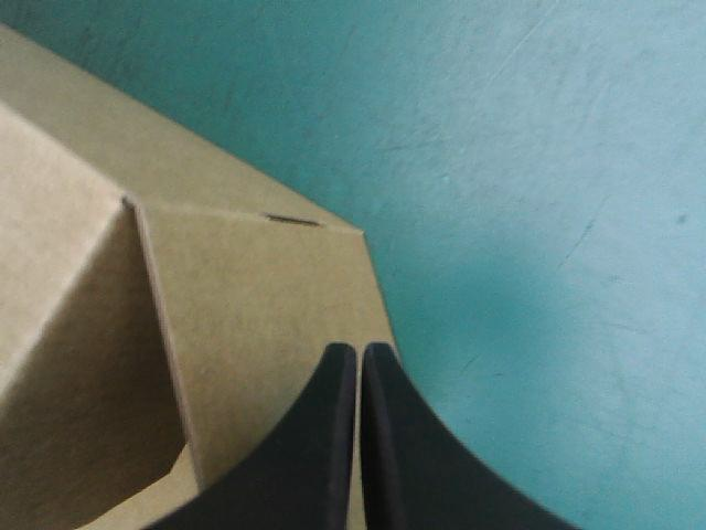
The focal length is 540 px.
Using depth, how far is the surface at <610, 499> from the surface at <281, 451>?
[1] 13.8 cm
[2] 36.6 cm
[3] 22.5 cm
3
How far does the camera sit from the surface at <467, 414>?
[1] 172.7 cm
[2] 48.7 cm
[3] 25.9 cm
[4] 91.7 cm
3
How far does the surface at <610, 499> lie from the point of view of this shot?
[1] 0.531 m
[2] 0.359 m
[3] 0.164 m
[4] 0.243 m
4
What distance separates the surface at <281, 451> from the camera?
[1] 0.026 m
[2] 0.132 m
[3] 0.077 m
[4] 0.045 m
3
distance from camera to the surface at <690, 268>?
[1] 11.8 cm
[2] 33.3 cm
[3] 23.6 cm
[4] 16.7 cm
3
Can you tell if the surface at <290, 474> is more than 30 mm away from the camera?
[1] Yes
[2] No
1
